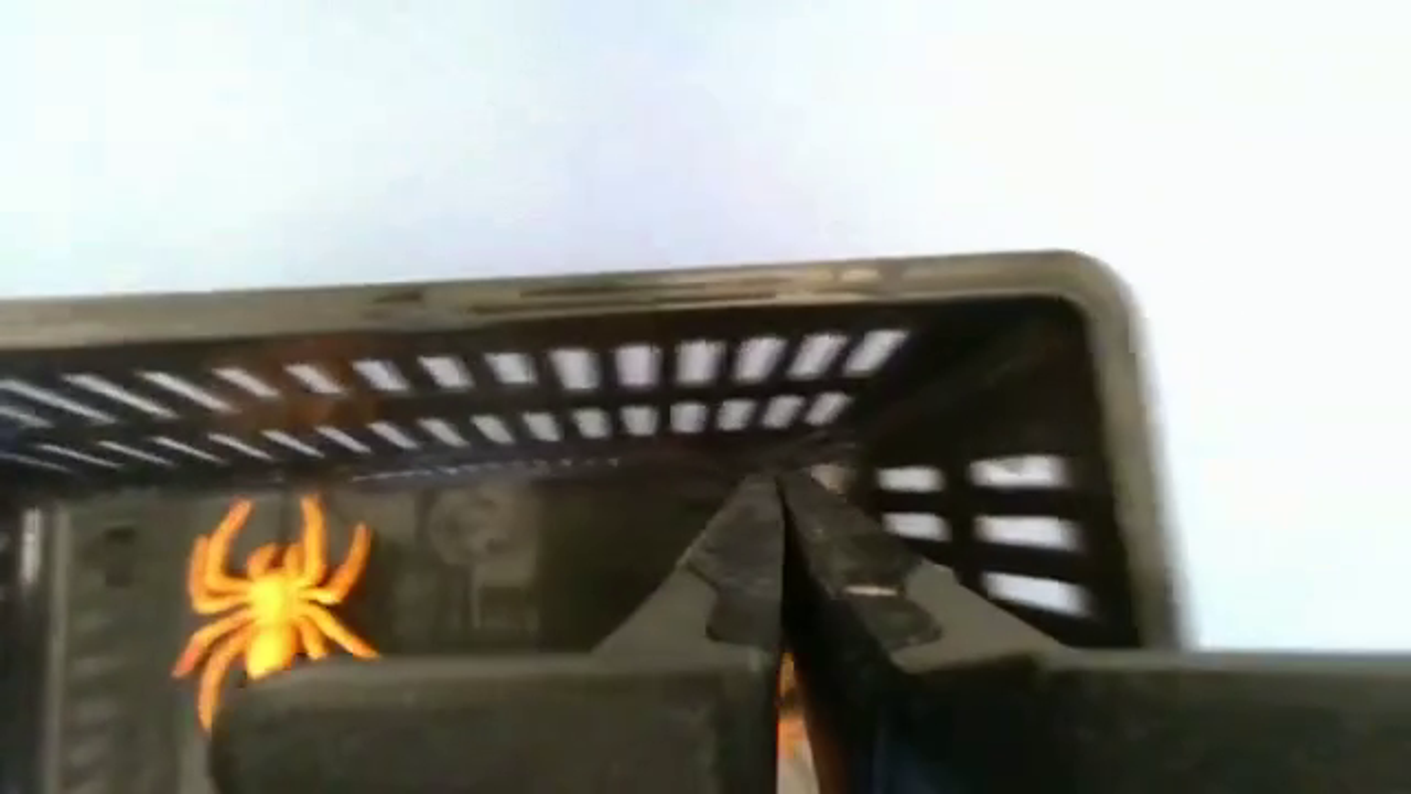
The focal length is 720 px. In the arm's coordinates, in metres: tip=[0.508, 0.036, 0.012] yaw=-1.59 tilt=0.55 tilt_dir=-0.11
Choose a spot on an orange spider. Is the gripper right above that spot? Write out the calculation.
Orange spider: at (270, 596)
Spot straight below the gripper: (762, 521)
Error right in the picture ≈ -0.074 m
Error up in the picture ≈ -0.012 m
Picture right, in the arm's axes = (cos(yaw), sin(yaw)) = (cos(-1.59), sin(-1.59)) = (-0.019, -1.000)
Picture up, in the arm's axes = (-sin(yaw), cos(yaw)) = (1.000, -0.019)
Move = error right × picture right + error up × picture up = -0.074 × (-0.019, -1.000) + (-0.012) × (1.000, -0.019) = (-0.011, 0.074) m
Target = tip + move = (0.508, 0.036) + (-0.011, 0.074) = (0.497, 0.110) m
Length of the move = √((-0.011)² + 0.074²) = 0.075 m
Lined up (within 0.02 m)? 0.075 ≥ 0.02, so no
